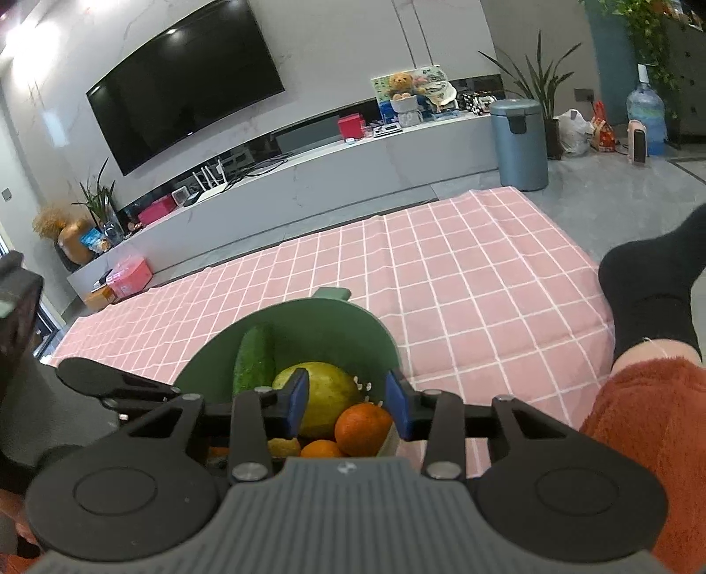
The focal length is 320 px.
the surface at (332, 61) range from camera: 1.45 m
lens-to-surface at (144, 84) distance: 1.36 m
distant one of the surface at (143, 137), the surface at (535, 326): the surface at (143, 137)
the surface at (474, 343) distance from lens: 0.29 m
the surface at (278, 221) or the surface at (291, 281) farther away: the surface at (278, 221)
